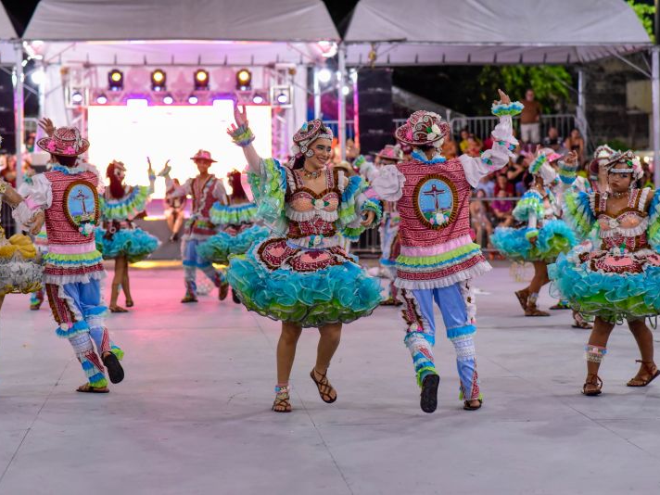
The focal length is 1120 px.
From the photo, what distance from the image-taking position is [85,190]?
7990mm

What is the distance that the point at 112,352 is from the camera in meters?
7.77

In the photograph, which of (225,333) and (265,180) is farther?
(225,333)

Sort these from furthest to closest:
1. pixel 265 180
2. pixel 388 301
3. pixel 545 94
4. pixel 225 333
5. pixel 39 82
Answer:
1. pixel 545 94
2. pixel 39 82
3. pixel 388 301
4. pixel 225 333
5. pixel 265 180

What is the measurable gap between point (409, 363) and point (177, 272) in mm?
10080

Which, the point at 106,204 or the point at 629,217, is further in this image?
the point at 106,204

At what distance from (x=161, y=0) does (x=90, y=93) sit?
4.64 metres

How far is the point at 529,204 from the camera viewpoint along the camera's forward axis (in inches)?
463

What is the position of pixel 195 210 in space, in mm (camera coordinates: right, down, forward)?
(-1631, -443, 13517)

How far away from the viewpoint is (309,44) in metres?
21.5

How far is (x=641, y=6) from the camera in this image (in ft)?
118

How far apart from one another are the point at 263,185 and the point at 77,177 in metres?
1.66

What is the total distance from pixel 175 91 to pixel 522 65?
7.14 meters

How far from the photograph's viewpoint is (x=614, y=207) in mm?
7670

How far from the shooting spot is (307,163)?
7.18 metres

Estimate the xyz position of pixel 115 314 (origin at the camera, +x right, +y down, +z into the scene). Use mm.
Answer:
(-2431, 761, 12666)

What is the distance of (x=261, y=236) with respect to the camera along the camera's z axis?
42.6 ft

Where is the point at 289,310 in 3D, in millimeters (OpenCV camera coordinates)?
(-244, 379, 6778)

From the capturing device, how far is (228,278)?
7133 mm

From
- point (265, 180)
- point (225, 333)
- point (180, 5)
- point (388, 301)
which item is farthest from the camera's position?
point (180, 5)

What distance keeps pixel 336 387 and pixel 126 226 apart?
560 cm

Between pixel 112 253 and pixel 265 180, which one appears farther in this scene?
pixel 112 253

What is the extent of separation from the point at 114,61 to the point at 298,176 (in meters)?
16.0
